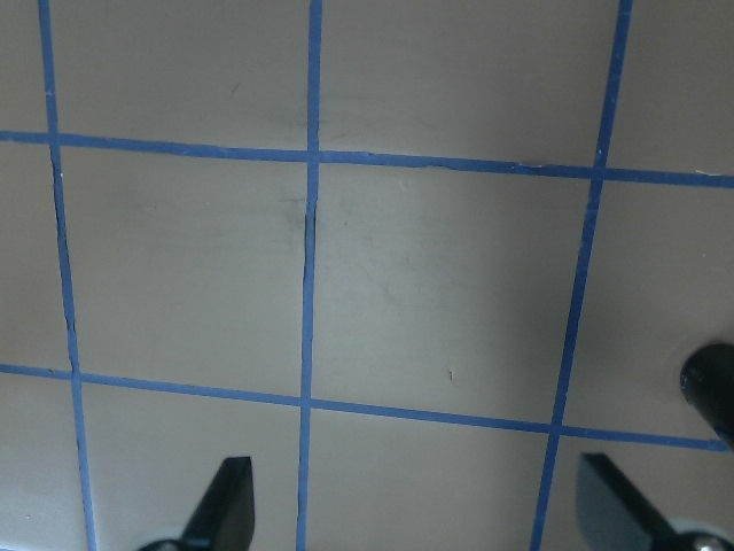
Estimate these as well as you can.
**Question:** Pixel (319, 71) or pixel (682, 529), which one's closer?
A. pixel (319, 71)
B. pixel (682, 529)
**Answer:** A

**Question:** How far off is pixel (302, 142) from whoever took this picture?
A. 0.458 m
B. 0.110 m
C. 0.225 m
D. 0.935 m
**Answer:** A

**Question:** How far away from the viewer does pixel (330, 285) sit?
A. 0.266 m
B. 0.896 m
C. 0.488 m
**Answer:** C

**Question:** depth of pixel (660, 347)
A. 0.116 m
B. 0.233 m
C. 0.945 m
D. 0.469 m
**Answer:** D

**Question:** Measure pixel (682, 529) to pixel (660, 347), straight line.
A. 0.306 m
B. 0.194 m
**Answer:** B

